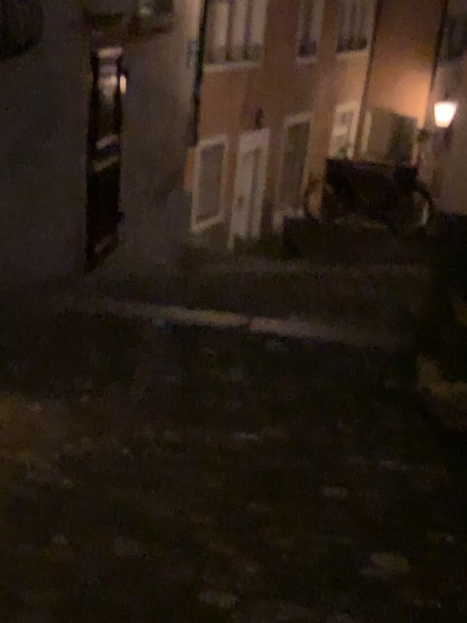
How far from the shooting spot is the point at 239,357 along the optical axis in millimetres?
4586

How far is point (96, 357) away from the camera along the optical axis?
14.0 feet

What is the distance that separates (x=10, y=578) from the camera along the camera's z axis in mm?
2229

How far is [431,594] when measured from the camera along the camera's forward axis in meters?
2.46

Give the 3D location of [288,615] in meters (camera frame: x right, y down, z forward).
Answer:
(0.14, 0.79, 2.25)

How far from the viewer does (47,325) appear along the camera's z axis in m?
4.76

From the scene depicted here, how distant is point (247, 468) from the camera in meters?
3.16

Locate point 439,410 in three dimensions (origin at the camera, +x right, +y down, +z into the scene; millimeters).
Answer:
(902, 438, 3901)

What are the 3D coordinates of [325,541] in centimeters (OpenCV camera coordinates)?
(28, 71, 268)

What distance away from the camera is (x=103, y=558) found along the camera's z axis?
2.41 metres

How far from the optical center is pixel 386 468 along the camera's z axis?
3.31m

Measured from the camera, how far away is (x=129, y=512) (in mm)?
2695
